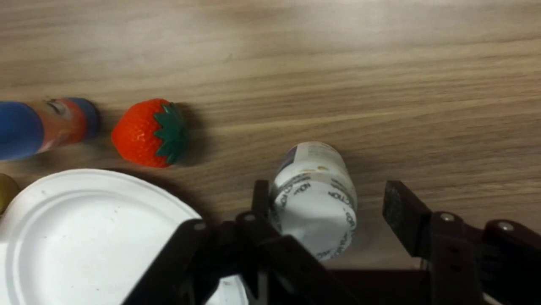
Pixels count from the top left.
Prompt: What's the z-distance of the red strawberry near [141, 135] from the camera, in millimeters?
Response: 187 mm

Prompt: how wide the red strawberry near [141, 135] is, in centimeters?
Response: 4.6 cm

